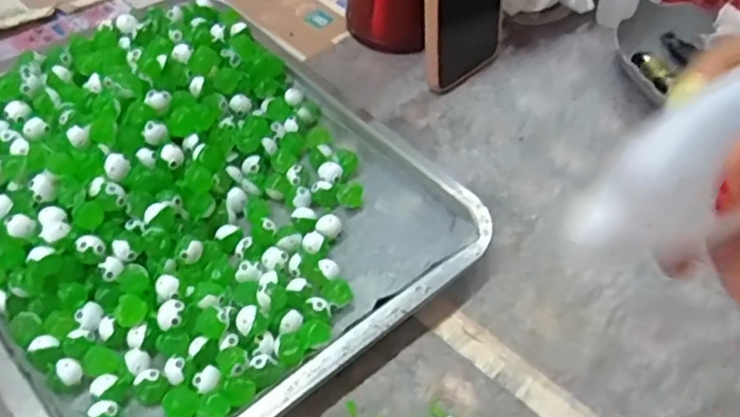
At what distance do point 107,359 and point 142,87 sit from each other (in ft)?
0.540

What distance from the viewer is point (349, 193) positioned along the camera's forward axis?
413 millimetres

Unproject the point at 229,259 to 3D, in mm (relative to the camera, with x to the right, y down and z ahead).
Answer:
(-77, 28, 382)

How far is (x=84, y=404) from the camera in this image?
0.327m

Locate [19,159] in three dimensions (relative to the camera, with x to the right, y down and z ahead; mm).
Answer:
(-191, -27, 378)

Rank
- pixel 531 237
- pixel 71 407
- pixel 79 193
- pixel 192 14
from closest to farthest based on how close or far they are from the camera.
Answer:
pixel 71 407 < pixel 79 193 < pixel 531 237 < pixel 192 14

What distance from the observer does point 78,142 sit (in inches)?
15.30

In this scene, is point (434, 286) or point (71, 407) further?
point (434, 286)

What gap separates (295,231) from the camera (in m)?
0.400

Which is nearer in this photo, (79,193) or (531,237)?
(79,193)

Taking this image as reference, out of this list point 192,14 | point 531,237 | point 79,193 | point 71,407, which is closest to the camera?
point 71,407

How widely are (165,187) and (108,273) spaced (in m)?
0.059

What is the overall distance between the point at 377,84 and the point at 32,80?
0.742ft

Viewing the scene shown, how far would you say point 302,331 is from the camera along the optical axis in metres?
0.352

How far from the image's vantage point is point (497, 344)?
1.220 ft

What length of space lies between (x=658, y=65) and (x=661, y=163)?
0.364m

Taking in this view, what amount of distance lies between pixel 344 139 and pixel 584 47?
226 mm

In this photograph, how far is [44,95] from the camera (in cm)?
41.4

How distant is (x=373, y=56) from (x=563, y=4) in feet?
0.504

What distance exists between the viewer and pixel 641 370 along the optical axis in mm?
368

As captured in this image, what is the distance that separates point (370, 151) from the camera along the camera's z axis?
0.445 meters

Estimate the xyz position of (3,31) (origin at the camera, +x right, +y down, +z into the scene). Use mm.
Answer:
(-266, -128, 506)
